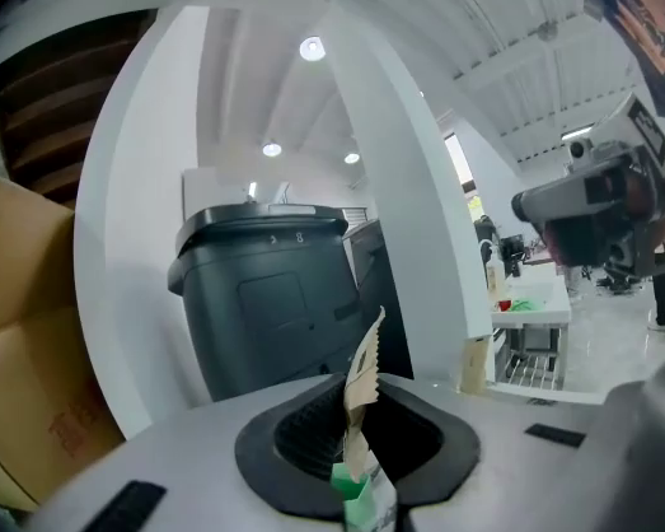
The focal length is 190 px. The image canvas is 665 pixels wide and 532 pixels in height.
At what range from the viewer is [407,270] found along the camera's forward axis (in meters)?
0.590

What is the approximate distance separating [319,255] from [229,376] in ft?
1.327

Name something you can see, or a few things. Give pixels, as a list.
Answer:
- beige paper wrapper [361,376]

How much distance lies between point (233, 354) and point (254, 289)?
16.2 centimetres

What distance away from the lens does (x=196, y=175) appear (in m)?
1.233

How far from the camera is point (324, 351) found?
0.521 meters

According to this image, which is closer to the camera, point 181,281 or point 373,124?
point 181,281

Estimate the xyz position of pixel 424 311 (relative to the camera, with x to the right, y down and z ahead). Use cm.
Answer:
(28.7, 14.1, 55.2)

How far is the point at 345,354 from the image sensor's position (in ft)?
1.839

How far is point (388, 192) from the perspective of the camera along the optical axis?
0.613 m

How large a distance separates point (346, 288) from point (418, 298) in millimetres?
238

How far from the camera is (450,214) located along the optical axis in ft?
1.554

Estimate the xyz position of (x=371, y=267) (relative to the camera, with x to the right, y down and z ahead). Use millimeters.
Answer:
(191, 8, 919)

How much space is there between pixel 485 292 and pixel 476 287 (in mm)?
75

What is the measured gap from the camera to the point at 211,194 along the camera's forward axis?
4.192 feet

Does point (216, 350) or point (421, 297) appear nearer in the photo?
point (216, 350)

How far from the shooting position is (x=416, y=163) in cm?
49.8
